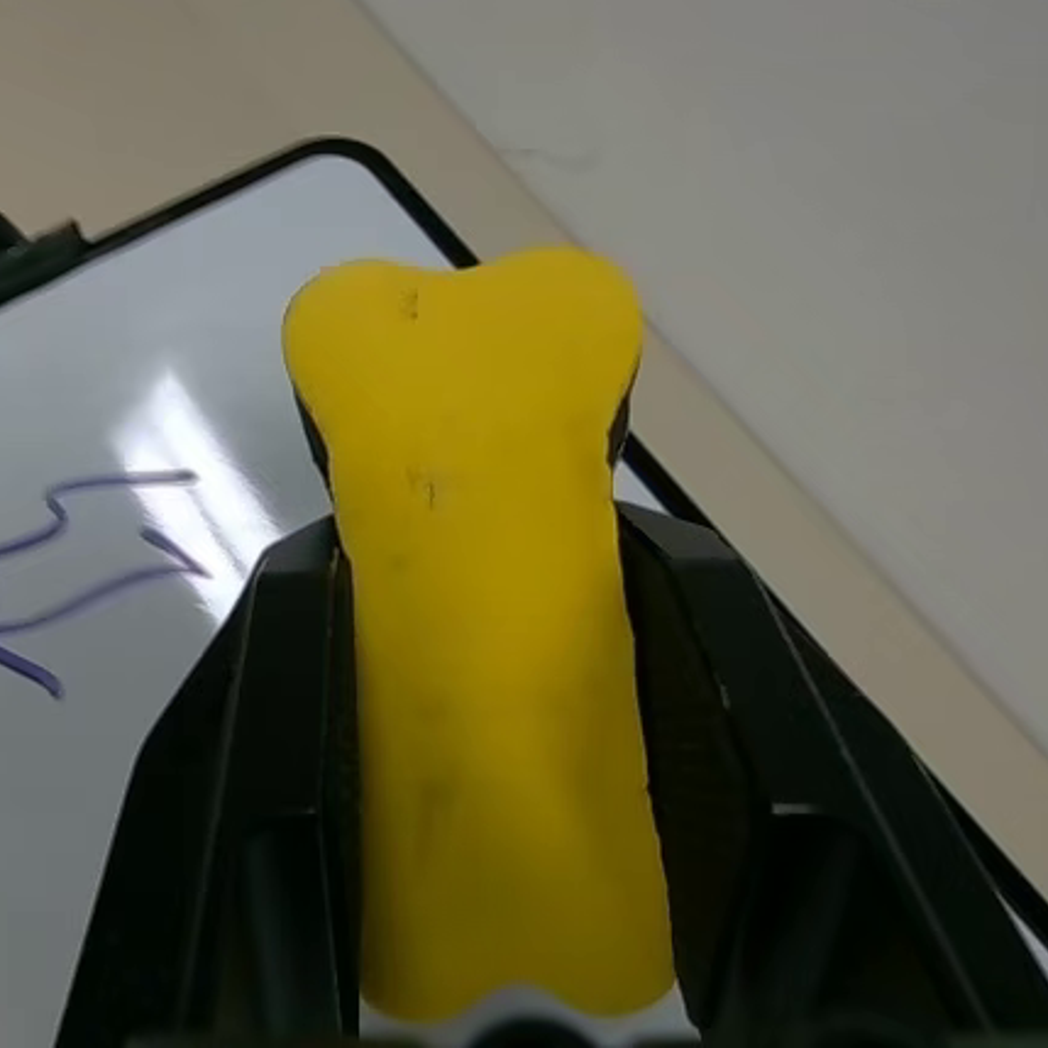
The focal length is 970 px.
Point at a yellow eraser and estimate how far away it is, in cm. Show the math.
Pixel: (477, 636)
Edges: (459, 272), (497, 989)
Span in the image = √((497 − 459)² + (989 − 272)²) = 718 px
True span ≈ 6.4 cm
Distance from the camera = focal length × true span ÷ span in the image = 970 × 6.4 ÷ 718 = 8.6 cm
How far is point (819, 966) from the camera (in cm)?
6.3
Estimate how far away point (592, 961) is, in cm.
7.4
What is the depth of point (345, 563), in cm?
8.5
